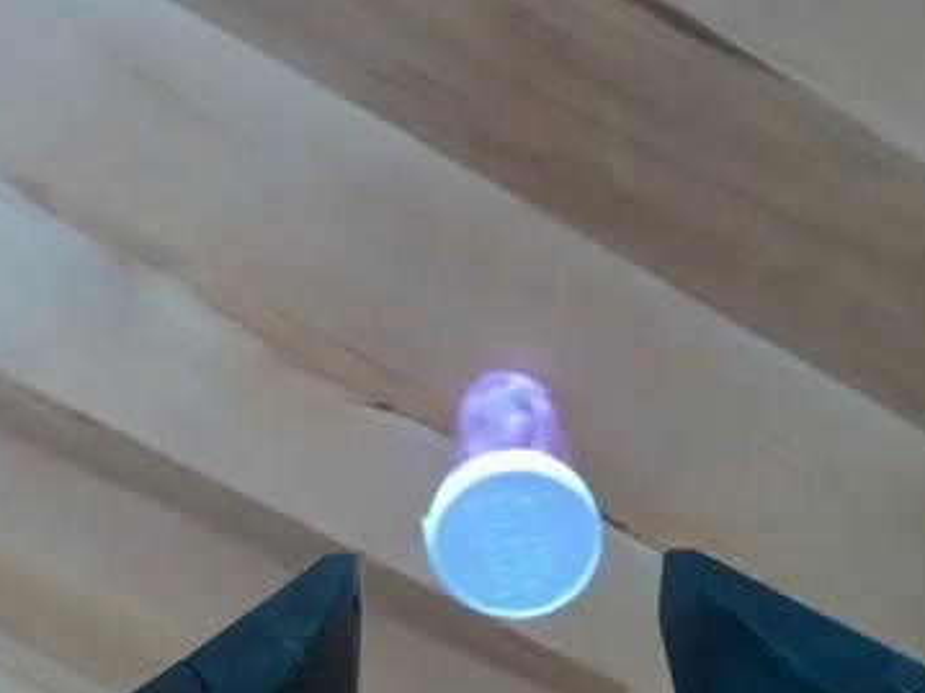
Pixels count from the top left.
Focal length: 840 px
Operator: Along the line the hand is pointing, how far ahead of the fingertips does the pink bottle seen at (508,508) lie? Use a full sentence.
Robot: To be level with the pink bottle seen at (508,508), the gripper must still advance 1.1cm.
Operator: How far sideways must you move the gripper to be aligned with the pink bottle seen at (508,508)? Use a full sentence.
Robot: The left/right displacement of the pink bottle seen at (508,508) relative to the tool tip is 0.2cm to the left.
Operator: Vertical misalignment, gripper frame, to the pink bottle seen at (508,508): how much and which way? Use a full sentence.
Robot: In the eye-in-hand camera, the up/down gap between the gripper's aim and the pink bottle seen at (508,508) is 0.6cm up.
